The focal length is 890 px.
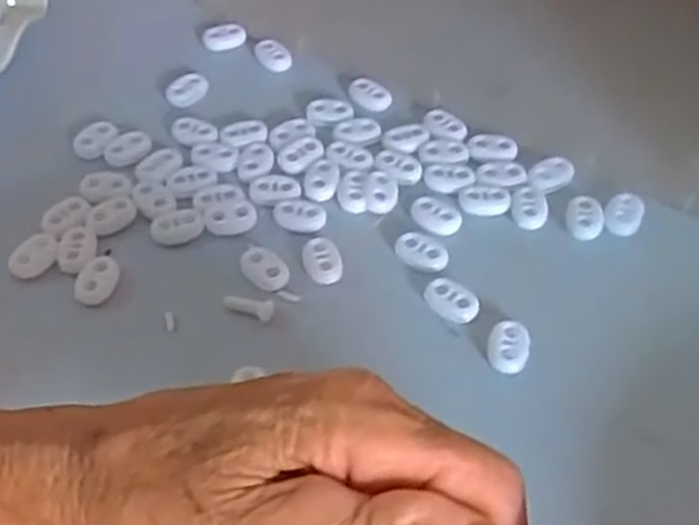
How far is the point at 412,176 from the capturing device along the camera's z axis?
1.291 ft

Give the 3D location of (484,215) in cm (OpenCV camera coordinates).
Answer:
(5.7, -2.0, 38.2)

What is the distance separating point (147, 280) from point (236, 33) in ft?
0.524

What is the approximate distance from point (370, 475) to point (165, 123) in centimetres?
24.9

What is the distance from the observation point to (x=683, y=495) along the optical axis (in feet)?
1.002

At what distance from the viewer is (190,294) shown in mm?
351

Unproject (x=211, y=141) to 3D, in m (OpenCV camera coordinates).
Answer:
(-0.063, -0.055, 0.404)

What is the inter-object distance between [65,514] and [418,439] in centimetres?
9.0

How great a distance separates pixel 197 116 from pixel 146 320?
11.2cm

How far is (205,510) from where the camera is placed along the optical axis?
20.6 centimetres

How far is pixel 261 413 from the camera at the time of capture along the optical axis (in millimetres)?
213

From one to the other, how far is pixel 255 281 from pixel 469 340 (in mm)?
87

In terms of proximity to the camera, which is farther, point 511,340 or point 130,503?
point 511,340

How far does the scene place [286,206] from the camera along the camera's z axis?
37.8cm

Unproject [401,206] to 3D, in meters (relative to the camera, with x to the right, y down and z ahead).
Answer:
(0.022, -0.024, 0.383)

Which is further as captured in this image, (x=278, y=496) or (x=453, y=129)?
(x=453, y=129)

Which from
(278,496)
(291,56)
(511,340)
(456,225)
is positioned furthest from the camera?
(291,56)

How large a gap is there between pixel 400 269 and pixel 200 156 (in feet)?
0.355

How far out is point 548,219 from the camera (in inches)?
14.89

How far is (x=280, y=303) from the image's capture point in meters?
0.349

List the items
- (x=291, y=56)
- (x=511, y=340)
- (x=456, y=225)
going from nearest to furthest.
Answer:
1. (x=511, y=340)
2. (x=456, y=225)
3. (x=291, y=56)

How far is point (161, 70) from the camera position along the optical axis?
438 millimetres

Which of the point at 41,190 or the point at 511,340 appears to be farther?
the point at 41,190
